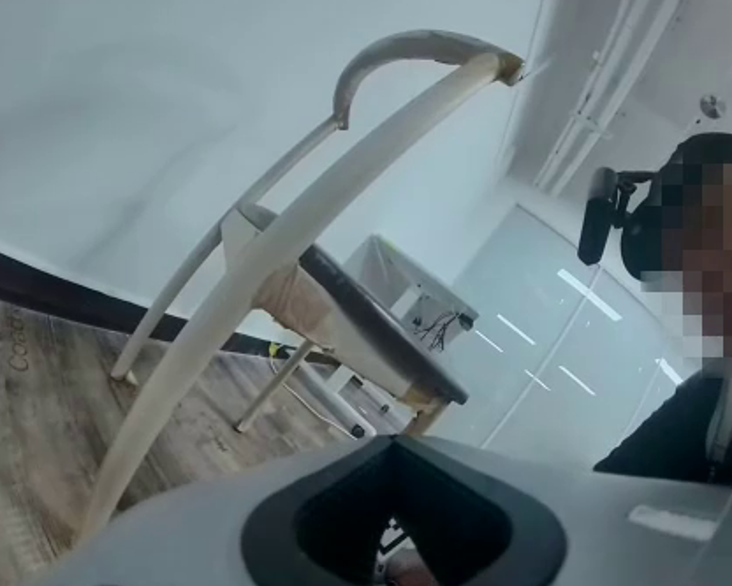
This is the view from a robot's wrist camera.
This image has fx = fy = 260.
Operator: the depth at the chair @ (342, 197)? Round it. Write numbers in words.
Robot: seventeen centimetres
Operator: How far back from the lens is the point at (259, 319)? Round it. Write numbers in words.
Robot: ninety-seven centimetres
Operator: what is distance of the point at (475, 380) to the camera
Round it. Write numbers in words.
Robot: two hundred twelve centimetres
